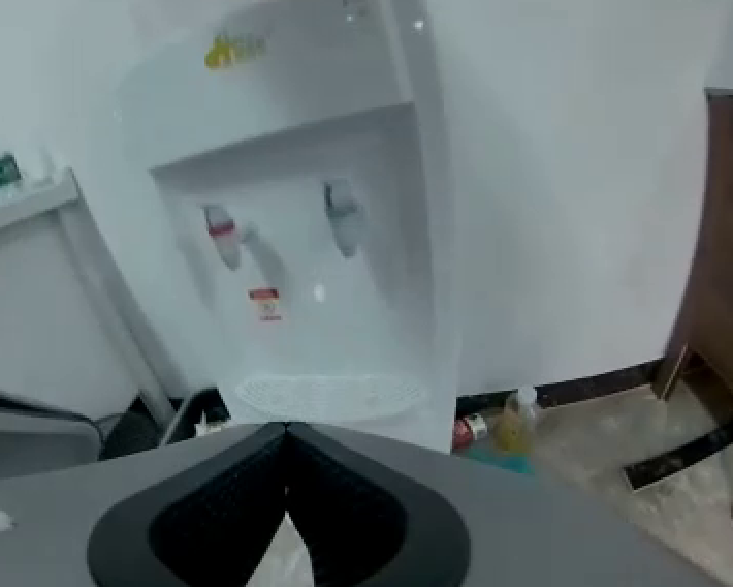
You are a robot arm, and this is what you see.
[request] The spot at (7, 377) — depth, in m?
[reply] 0.348
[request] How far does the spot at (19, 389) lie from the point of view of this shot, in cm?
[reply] 37.5
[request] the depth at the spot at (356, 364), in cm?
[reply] 35.9
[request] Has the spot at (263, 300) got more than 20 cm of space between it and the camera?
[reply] yep
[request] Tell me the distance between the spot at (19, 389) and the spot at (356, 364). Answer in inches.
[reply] 26.6
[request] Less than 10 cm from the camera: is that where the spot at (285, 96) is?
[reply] nope
